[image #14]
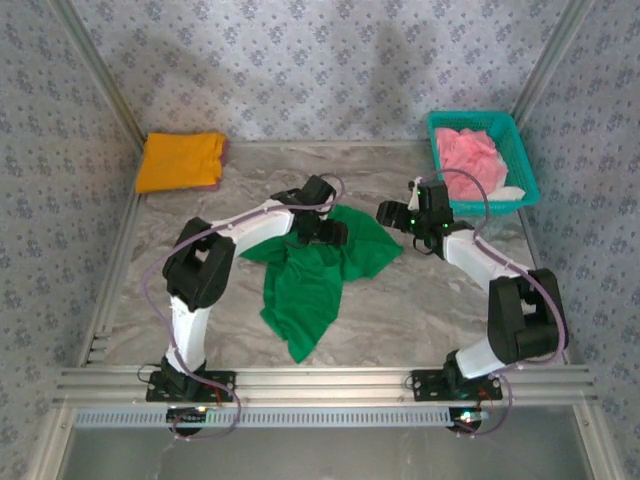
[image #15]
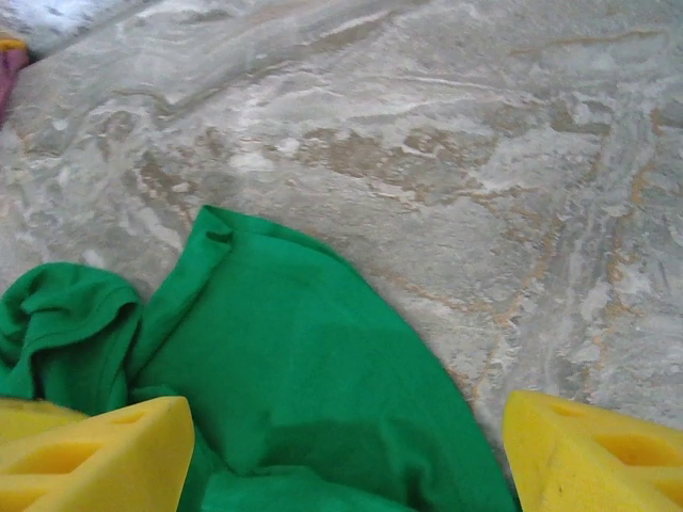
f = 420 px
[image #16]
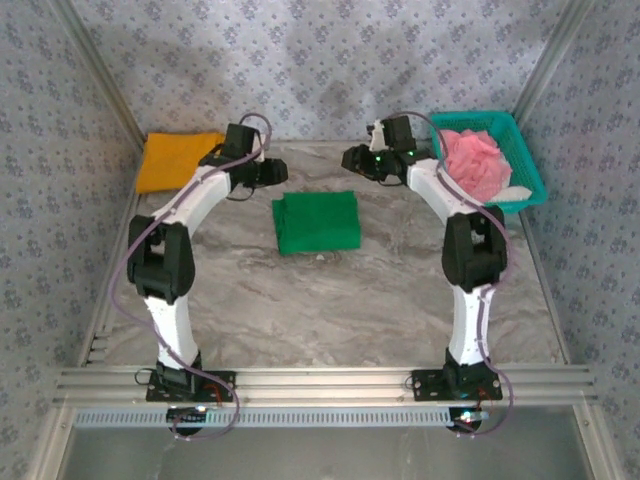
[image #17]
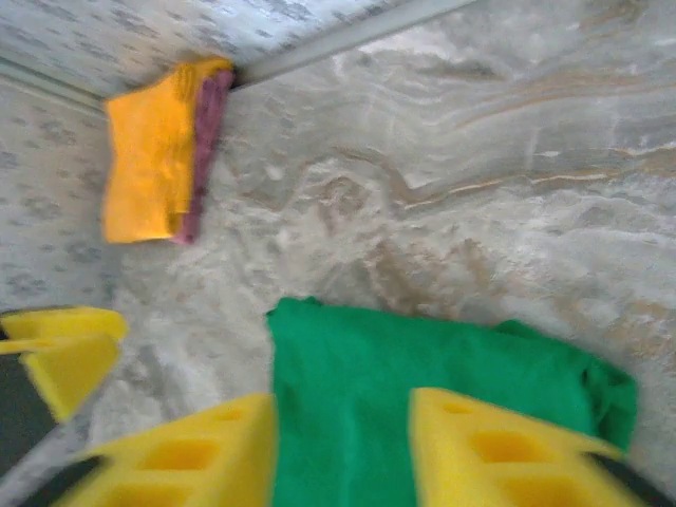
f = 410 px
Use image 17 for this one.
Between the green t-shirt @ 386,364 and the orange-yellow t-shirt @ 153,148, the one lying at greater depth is the orange-yellow t-shirt.
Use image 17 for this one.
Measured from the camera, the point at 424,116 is 28.7 cm away.
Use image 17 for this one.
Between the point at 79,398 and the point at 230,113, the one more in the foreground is the point at 79,398.
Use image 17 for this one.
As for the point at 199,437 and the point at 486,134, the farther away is the point at 486,134.
